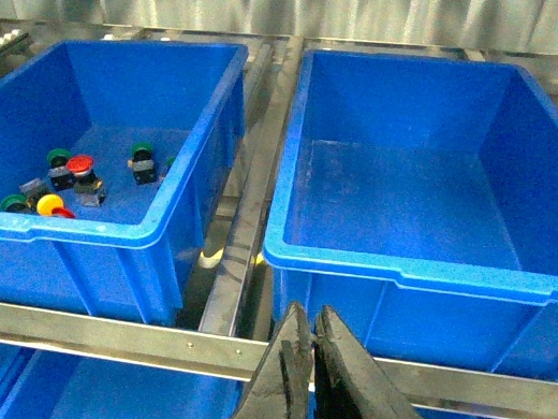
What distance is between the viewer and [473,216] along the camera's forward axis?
2.215 feet

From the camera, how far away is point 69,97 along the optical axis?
0.795m

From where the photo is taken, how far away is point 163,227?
0.407m

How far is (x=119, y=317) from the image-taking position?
1.617 feet

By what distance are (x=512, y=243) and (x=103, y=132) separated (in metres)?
0.754

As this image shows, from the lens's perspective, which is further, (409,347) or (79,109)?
(79,109)

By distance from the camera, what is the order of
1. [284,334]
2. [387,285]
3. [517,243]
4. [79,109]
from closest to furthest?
[284,334] → [387,285] → [517,243] → [79,109]

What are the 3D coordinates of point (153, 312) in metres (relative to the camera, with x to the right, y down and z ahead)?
(-0.140, 0.115, 0.472)

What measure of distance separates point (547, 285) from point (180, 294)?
36.6 centimetres

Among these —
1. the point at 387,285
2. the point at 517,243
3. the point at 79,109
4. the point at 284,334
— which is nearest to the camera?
the point at 284,334

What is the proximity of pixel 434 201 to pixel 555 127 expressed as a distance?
0.655 ft

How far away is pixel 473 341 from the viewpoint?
0.419m

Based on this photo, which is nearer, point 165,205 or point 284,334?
point 284,334

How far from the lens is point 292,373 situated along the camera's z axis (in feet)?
0.237

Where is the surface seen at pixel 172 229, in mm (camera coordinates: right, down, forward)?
(-113, 21, 449)

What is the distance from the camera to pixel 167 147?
799 millimetres

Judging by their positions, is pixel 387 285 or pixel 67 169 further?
pixel 67 169

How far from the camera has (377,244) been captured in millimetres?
617

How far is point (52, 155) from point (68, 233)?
41.0 centimetres

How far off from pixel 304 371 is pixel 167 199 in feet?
1.209

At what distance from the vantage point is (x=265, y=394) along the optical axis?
70mm

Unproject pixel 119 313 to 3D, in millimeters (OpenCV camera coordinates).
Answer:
(-184, 119, 486)

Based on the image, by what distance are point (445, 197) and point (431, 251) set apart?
0.484 ft
